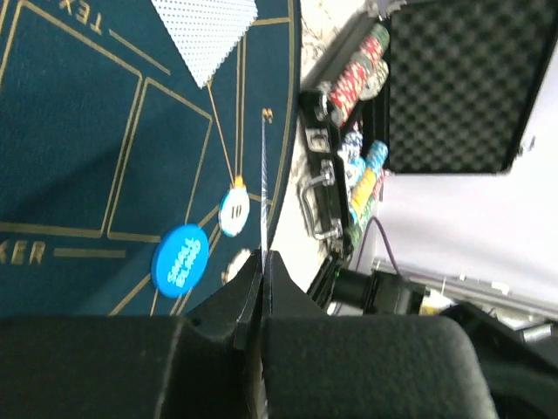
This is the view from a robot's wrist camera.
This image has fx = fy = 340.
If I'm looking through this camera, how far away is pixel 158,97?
Roughly 195 millimeters
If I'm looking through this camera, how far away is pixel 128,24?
Roughly 170 millimeters
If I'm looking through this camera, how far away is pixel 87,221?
Roughly 173 millimeters
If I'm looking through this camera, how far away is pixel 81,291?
Roughly 178 millimeters
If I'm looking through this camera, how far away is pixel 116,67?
Roughly 169 millimeters
